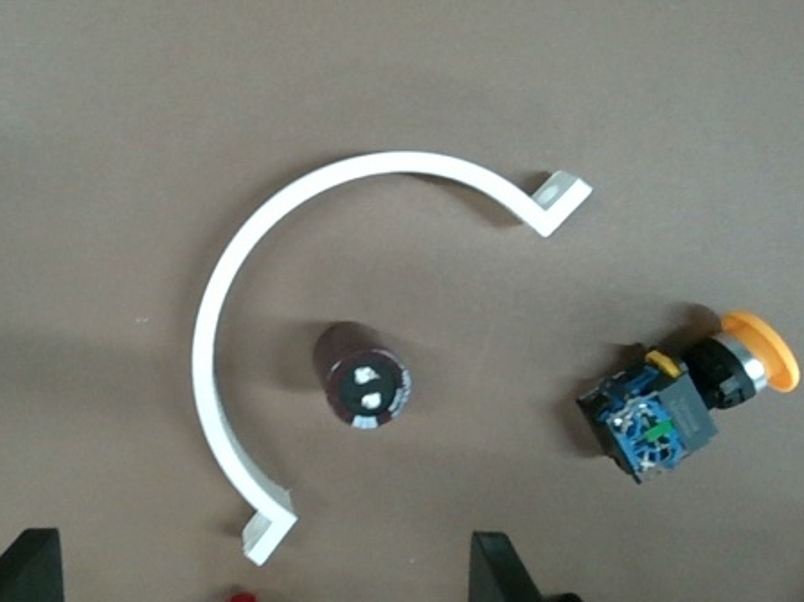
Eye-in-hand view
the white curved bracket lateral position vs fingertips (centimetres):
right 10.7
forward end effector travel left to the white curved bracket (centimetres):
11.2
